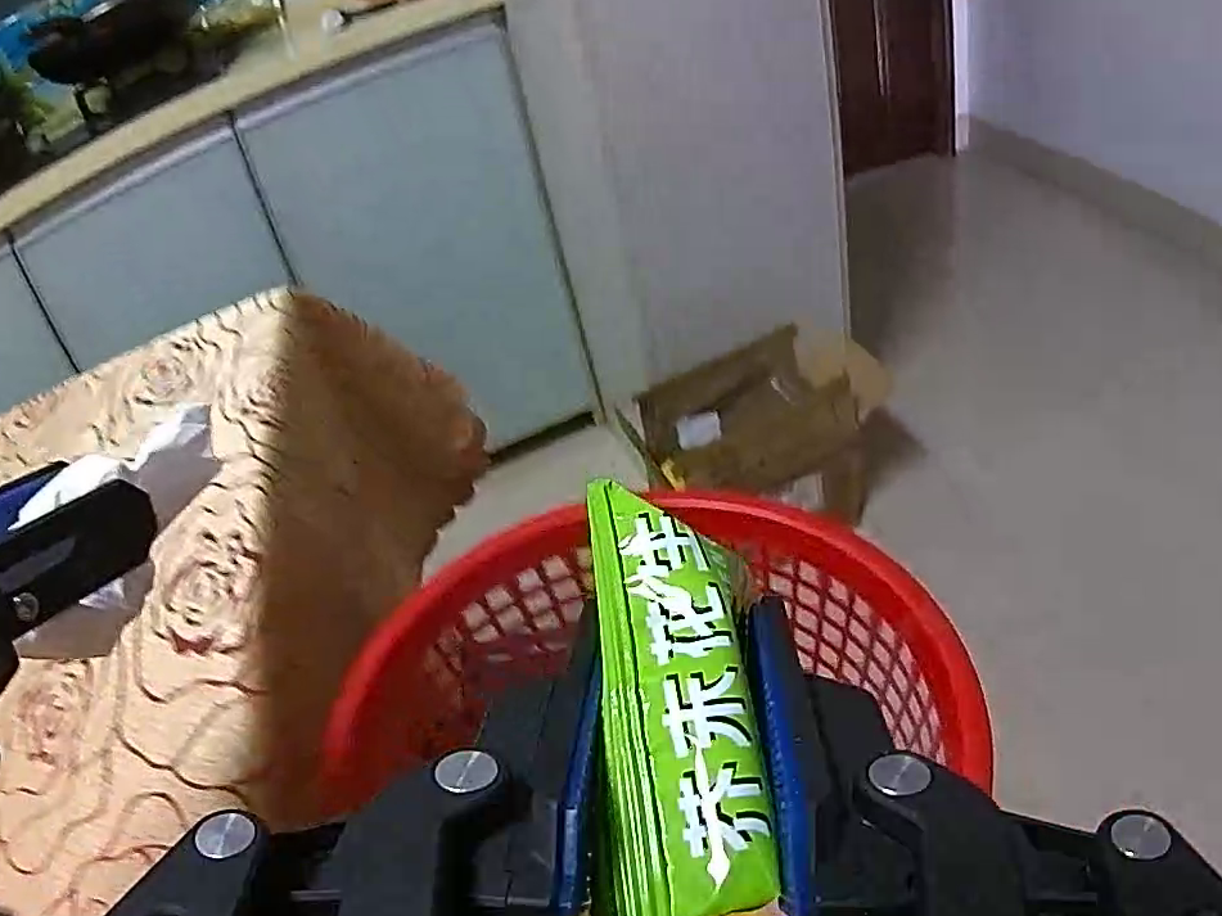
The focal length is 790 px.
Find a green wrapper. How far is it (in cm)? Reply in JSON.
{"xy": [686, 838], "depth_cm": 7.7}
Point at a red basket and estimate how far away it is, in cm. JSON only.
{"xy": [500, 612], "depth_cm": 28.7}
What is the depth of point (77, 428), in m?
0.400
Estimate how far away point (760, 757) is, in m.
0.085
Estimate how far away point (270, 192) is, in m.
0.903
